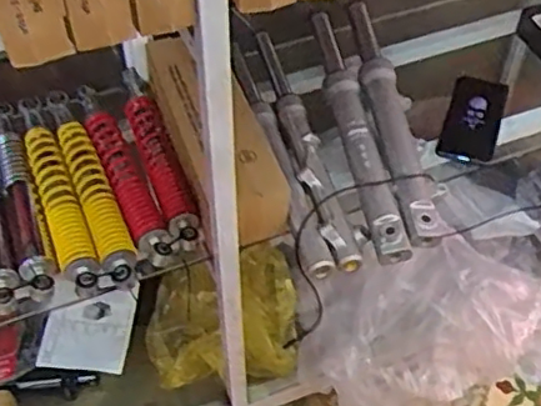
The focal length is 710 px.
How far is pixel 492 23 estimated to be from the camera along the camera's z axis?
3.846ft

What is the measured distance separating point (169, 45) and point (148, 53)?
43 mm

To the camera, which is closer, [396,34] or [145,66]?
[145,66]

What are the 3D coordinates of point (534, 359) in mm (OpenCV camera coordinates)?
(463, 275, 1280)

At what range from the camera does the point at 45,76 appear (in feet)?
3.457

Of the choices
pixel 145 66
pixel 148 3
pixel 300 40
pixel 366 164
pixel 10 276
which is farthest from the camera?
pixel 300 40

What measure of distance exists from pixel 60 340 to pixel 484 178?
2.456 ft

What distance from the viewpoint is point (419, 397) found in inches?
42.65

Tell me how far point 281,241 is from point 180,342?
25.0cm

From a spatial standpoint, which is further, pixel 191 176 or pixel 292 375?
pixel 292 375

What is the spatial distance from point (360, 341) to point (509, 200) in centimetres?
34.5

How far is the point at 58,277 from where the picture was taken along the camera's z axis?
83.0 cm

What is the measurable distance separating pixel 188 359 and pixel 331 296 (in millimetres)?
255

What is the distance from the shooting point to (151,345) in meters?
1.191

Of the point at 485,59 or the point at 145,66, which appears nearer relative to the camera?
the point at 145,66

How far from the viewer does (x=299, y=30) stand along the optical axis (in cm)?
113.6

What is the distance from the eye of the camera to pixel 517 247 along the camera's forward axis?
1.254 meters

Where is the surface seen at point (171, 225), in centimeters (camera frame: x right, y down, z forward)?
(-12.2, 2.8, 87.8)

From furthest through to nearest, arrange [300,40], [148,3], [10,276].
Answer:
1. [300,40]
2. [10,276]
3. [148,3]

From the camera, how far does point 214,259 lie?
2.895ft

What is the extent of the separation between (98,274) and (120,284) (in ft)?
0.093

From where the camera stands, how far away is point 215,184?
761mm

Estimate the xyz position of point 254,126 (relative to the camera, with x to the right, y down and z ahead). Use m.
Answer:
(-0.019, -0.091, 0.854)
